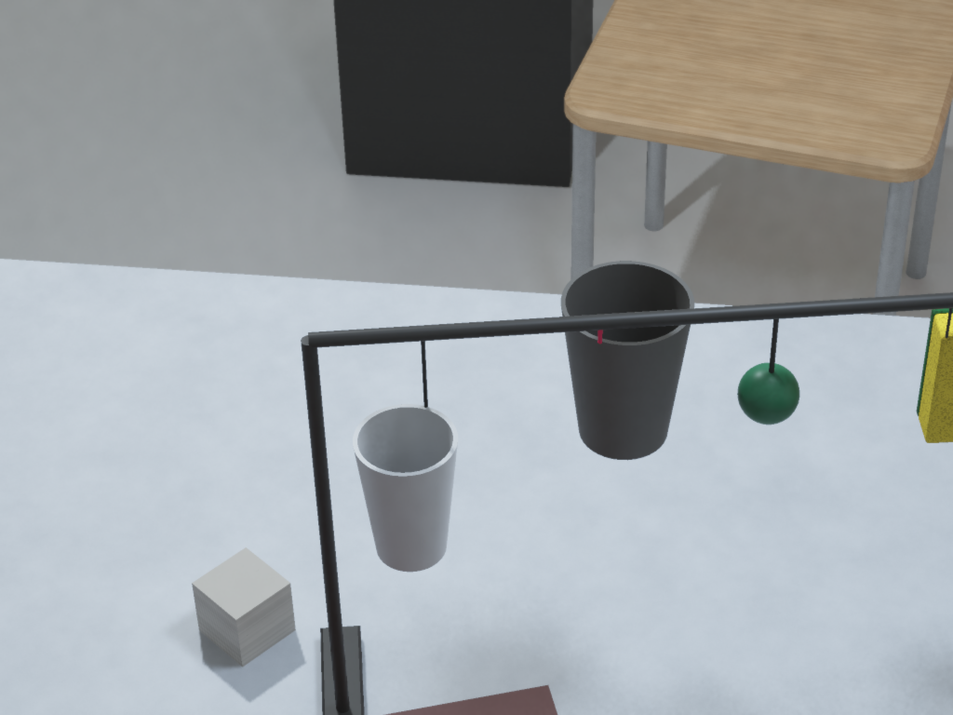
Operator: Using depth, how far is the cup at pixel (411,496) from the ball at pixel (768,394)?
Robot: Straight line: 0.23 m.
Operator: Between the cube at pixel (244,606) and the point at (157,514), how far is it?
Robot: About 0.18 m, straight-line.
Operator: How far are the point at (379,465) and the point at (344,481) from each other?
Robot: About 0.37 m, straight-line.
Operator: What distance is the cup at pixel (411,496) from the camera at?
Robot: The depth is 1.33 m.
